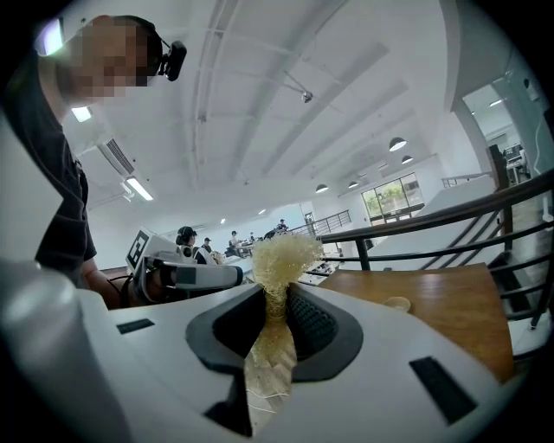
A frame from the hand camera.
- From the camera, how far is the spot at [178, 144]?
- Roughly 222 centimetres.
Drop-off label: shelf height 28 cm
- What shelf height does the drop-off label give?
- The label gives a shelf height of 28 cm.
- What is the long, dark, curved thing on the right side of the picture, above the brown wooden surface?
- It is a railing with dark bars.
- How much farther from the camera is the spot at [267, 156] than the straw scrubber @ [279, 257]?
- Roughly 414 centimetres.
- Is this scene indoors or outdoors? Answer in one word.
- Indoors
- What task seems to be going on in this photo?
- A gripper is holding up a golden, frilly-topped bundle.
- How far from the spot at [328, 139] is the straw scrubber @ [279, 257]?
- Roughly 524 centimetres.
